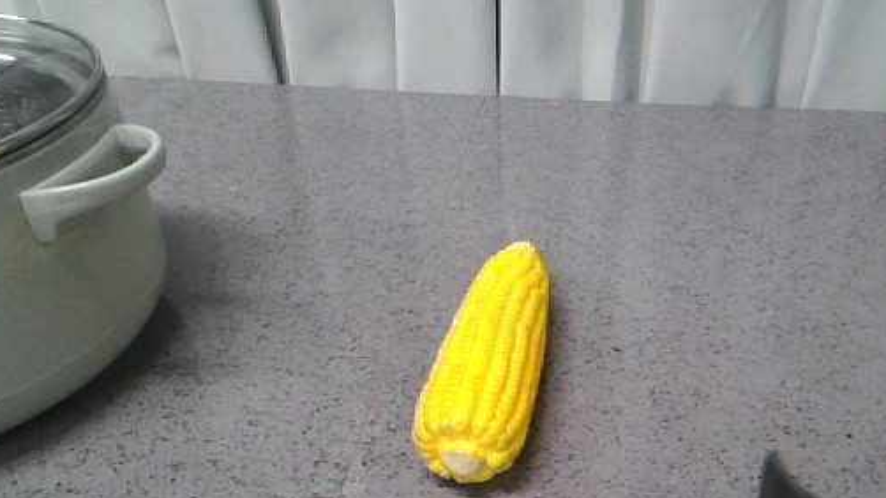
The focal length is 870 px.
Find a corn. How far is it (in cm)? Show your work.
Position in the image: (479, 391)
Opposite edges: (442, 345), (540, 377)
Apparent size = √((540 - 442)² + (377 - 345)²) = 103 px
True size ≈ 4.9 cm
Distance = focal length × true size / apparent size = 870 × 4.9 / 103 = 41.4 cm
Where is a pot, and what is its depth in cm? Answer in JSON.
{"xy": [67, 226], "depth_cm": 38.2}
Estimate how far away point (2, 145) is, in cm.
35.5
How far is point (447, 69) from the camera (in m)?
0.769
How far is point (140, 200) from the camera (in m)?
0.438
